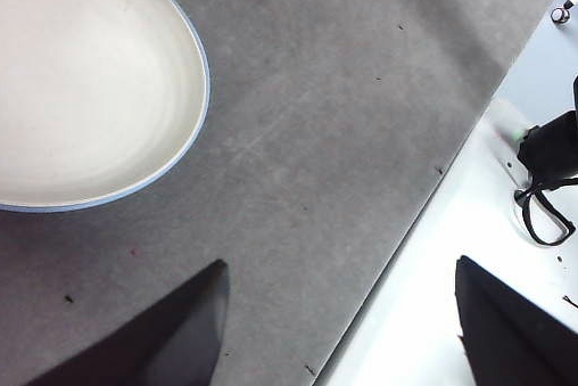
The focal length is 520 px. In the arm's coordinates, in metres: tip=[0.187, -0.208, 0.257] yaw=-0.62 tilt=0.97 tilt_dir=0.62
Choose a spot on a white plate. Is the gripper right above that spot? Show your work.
White plate: at (63, 67)
Where the gripper would land: (172, 384)
Error right in the picture ≈ -0.104 m
Error up in the picture ≈ 0.181 m
Picture right, in the arm's axes = (cos(yaw), sin(yaw)) = (cos(-0.62), sin(-0.62)) = (0.814, -0.581)
Picture up, in the arm's axes = (-sin(yaw), cos(yaw)) = (0.581, 0.814)
Move = error right * picture right + error up * picture up = -0.104 * (0.814, -0.581) + 0.181 * (0.581, 0.814) = (0.021, 0.208) m
Target = tip + move = (0.187, -0.208) + (0.021, 0.208) = (0.208, 0.000) m
Length of the move = sqrt(0.021^2 + 0.208^2) = 0.209 m
Lined up (within 0.02 m)? 0.209 >= 0.02, so no
